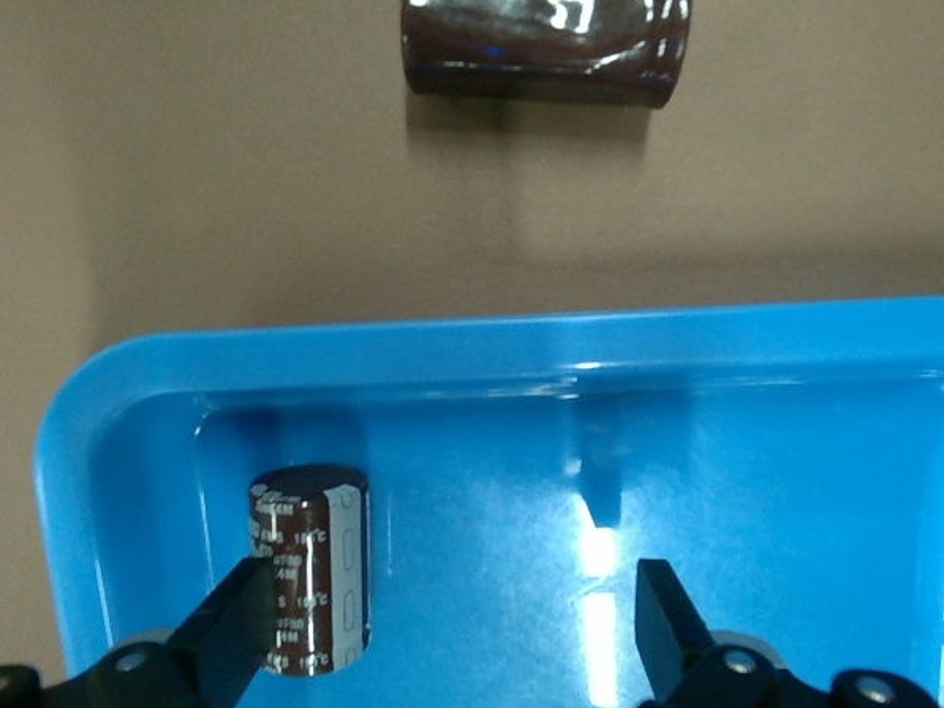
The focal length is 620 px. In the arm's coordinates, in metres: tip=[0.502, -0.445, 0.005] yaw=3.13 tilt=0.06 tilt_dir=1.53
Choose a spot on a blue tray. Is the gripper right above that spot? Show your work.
Blue tray: pixel (774, 452)
Where the gripper would land: (458, 572)
Offset right in the image ≈ 0.089 m
Offset up in the image ≈ 0.034 m
Image right, in the arm's axes = (cos(yaw), sin(yaw)) = (cos(3.13), sin(3.13)) = (-1.000, 0.012)
Image up, in the arm's axes = (-sin(yaw), cos(yaw)) = (-0.012, -1.000)
Move = offset right × image right + offset up × image up = 0.089 × (-1.000, 0.012) + 0.034 × (-0.012, -1.000) = (-0.089, -0.033) m
Target = tip + move = (0.502, -0.445) + (-0.089, -0.033) = (0.413, -0.478) m
Length of the move = √((-0.089)² + (-0.033)²) = 0.095 m
Lined up (within 0.02 m)? 0.095 ≥ 0.02, so no
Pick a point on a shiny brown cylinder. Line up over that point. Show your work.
Shiny brown cylinder: pixel (543, 33)
Where the gripper would land: (458, 572)
Offset right in the image ≈ 0.024 m
Offset up in the image ≈ 0.136 m
Image right, in the arm's axes = (cos(yaw), sin(yaw)) = (cos(3.13), sin(3.13)) = (-1.000, 0.012)
Image up, in the arm's axes = (-sin(yaw), cos(yaw)) = (-0.012, -1.000)
Move = offset right × image right + offset up × image up = 0.024 × (-1.000, 0.012) + 0.136 × (-0.012, -1.000) = (-0.026, -0.136) m
Target = tip + move = (0.502, -0.445) + (-0.026, -0.136) = (0.476, -0.581) m
Length of the move = √((-0.026)² + (-0.136)²) = 0.138 m
Already lined up (within 0.02 m)? 0.138 ≥ 0.02, so no
